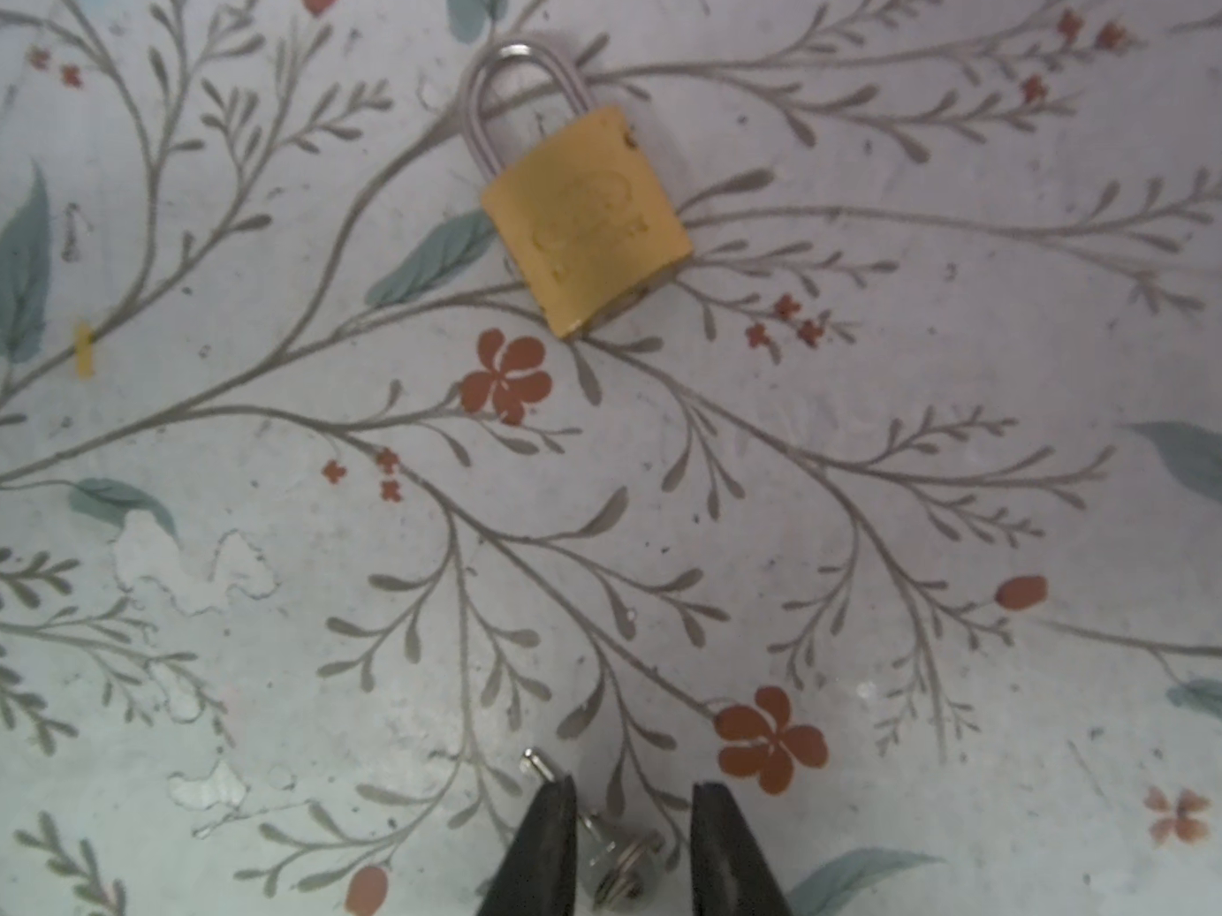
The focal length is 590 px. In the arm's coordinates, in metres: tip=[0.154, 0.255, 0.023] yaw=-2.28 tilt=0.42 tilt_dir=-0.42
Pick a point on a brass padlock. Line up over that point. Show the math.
Brass padlock: at (580, 212)
Where the gripper would land: (638, 781)
Offset right in the image ≈ -0.007 m
Offset up in the image ≈ 0.088 m
Image right, in the arm's axes = (cos(yaw), sin(yaw)) = (cos(-2.28), sin(-2.28)) = (-0.651, -0.759)
Image up, in the arm's axes = (-sin(yaw), cos(yaw)) = (0.759, -0.651)
Move = offset right × image right + offset up × image up = -0.007 × (-0.651, -0.759) + 0.088 × (0.759, -0.651) = (0.071, -0.052) m
Goal = tip + move = (0.154, 0.255) + (0.071, -0.052) = (0.225, 0.203) m
Distance to move = √(0.071² + (-0.052)²) = 0.088 m
Lined up to begin with (within 0.02 m)? 0.088 ≥ 0.02, so no
